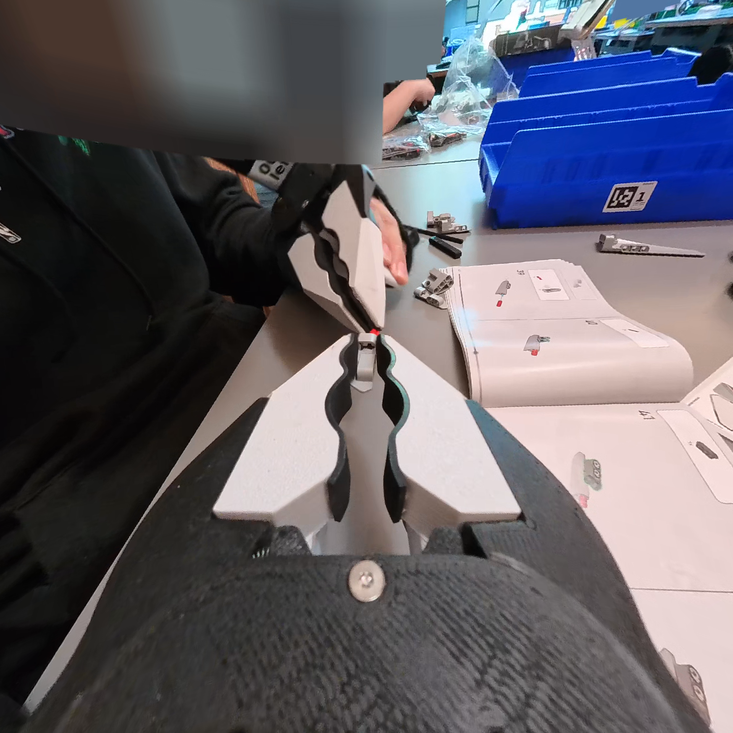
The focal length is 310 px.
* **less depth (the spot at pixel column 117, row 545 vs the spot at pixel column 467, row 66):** spot at pixel column 117, row 545
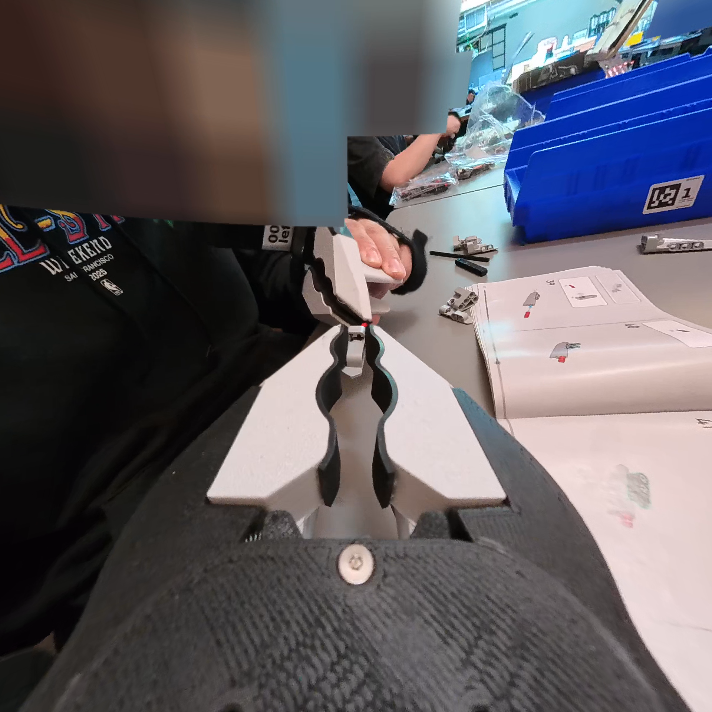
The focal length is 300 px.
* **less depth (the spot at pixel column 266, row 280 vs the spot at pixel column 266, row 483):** spot at pixel column 266, row 483
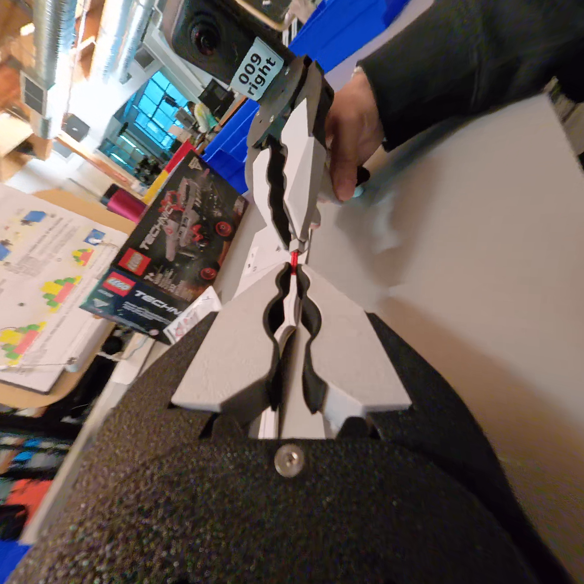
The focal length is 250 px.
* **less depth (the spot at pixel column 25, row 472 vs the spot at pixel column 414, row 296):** spot at pixel column 414, row 296
